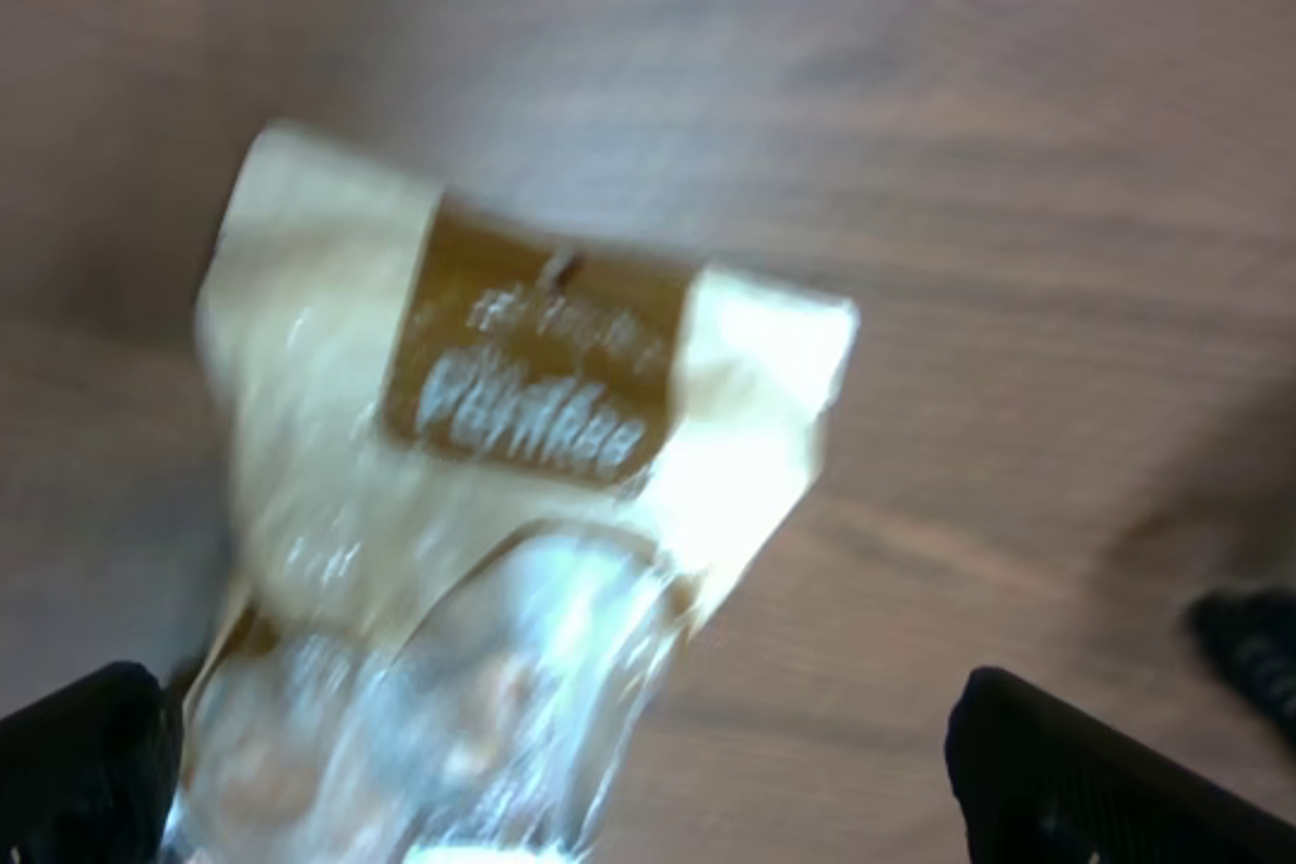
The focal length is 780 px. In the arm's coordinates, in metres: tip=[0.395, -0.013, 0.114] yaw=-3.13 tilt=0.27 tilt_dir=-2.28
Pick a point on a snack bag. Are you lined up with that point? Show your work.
Snack bag: pixel (522, 404)
Spot straight below the gripper: (464, 484)
Offset right in the image ~ 0.013 m
Offset up in the image ~ 0.018 m
Image right, in the arm's axes = (cos(yaw), sin(yaw)) = (cos(-3.13), sin(-3.13)) = (-1.000, -0.012)
Image up, in the arm's axes = (-sin(yaw), cos(yaw)) = (0.012, -1.000)
Move = offset right * image right + offset up * image up = 0.013 * (-1.000, -0.012) + 0.018 * (0.012, -1.000) = (-0.013, -0.018) m
Target = tip + move = (0.395, -0.013) + (-0.013, -0.018) = (0.382, -0.031) m
Length of the move = sqrt((-0.013)**2 + (-0.018)**2) = 0.022 m
Lined up (within 0.02 m)? 0.022 >= 0.02, so no
